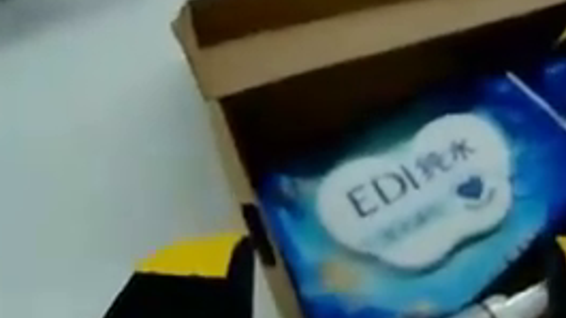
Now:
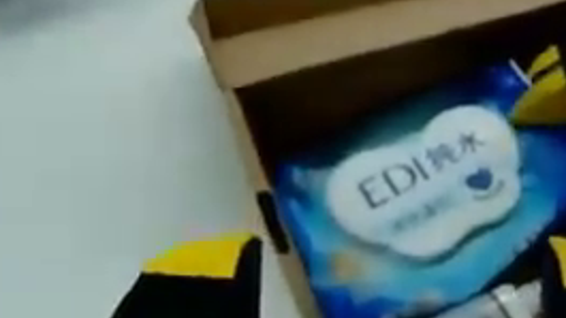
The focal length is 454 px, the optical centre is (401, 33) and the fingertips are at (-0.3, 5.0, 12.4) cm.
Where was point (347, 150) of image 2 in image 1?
[336, 159]
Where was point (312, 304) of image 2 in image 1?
[298, 316]
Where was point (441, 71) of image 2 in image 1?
[432, 78]
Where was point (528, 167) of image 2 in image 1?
[520, 175]
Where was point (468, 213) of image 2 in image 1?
[459, 223]
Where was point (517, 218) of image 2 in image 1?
[509, 227]
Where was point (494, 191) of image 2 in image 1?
[485, 199]
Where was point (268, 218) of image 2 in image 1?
[253, 230]
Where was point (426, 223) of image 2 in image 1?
[416, 232]
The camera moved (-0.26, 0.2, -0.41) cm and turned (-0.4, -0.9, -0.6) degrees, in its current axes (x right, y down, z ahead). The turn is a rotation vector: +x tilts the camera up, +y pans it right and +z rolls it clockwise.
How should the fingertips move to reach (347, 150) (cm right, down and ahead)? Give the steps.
In image 1: (336, 159)
Lens distortion: small
Corrected for the turn = (336, 159) rotated by (0.4, 0.9, 0.6) degrees = (342, 155)
Disparity in x = 342 - 347 = -5 px, too small to triangulate
Depth by eye: about 24.8 cm
Right of the camera: about -3.1 cm
Down from the camera: about 6.6 cm
From the fingertips = (right, down, depth) - fingertips = (-3.1, 6.6, 24.8) - (-0.3, 5.0, 12.4) = (-2.8, 1.6, 12.4) cm
Is that point where the fingertips would close? no
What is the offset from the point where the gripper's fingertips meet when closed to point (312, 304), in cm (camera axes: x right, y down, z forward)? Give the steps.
In image 1: (298, 316)
Lens distortion: too large to triangulate
Depth by eye: about 13.2 cm
Right of the camera: about -3.0 cm
Down from the camera: about 9.2 cm
From the fingertips = (right, down, depth) - fingertips = (-3.0, 9.2, 13.2) - (-0.3, 5.0, 12.4) = (-2.7, 4.2, 0.8) cm
Is that point where the fingertips would close? no
